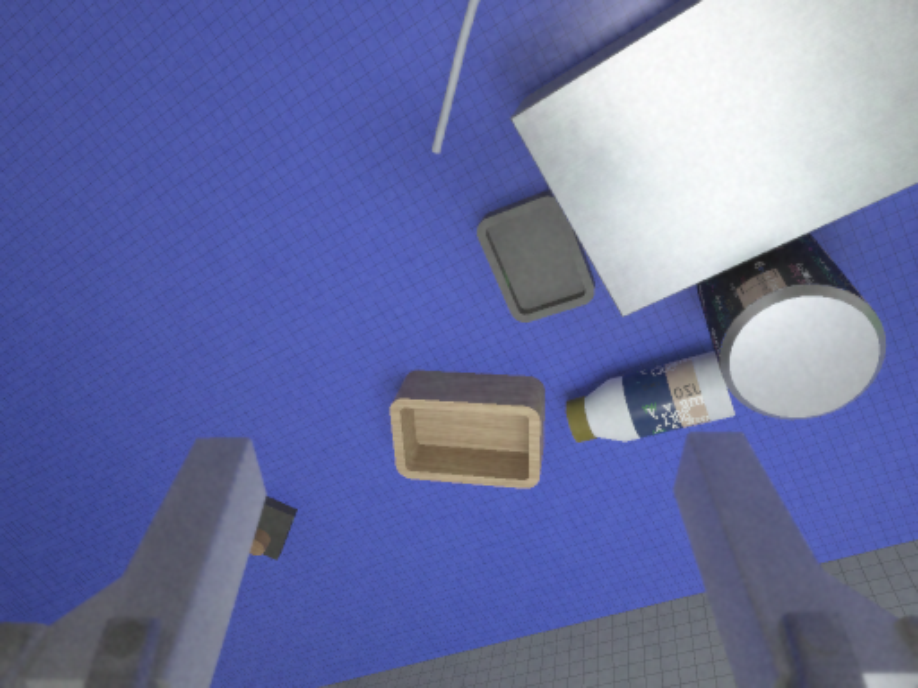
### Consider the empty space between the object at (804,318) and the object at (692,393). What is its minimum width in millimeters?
14 mm.

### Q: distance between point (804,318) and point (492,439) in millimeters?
249 mm.

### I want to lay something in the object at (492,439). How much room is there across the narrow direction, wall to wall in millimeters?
54 mm.

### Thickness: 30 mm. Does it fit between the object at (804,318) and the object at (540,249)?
Yes.

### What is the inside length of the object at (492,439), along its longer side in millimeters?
89 mm.

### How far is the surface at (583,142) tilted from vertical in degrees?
90 degrees.

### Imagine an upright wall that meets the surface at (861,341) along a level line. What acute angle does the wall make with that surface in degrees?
90 degrees.

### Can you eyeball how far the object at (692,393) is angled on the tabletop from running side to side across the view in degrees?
24 degrees.

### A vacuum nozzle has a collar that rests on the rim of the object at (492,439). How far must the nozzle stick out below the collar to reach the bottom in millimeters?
33 mm.

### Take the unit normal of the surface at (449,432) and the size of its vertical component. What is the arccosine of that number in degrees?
0 degrees.

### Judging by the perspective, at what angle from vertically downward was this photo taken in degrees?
29 degrees.

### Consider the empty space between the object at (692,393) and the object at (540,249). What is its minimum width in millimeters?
56 mm.

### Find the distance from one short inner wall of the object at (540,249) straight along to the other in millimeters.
64 mm.

